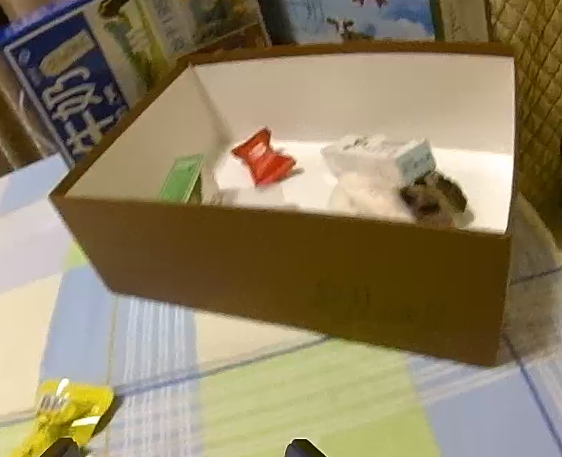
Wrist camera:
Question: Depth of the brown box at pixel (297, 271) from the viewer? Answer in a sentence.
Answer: The distance from the camera to the brown box at pixel (297, 271) is 34.3 cm.

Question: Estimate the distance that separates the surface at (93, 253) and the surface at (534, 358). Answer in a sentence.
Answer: The straight-line distance between the surface at (93, 253) and the surface at (534, 358) is 35.6 cm.

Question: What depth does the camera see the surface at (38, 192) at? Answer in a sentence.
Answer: The camera sees the surface at (38, 192) at a depth of 66.3 cm.

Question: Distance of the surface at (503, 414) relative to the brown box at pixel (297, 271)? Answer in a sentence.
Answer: The brown box at pixel (297, 271) and the surface at (503, 414) sit about 16.3 cm from each other.

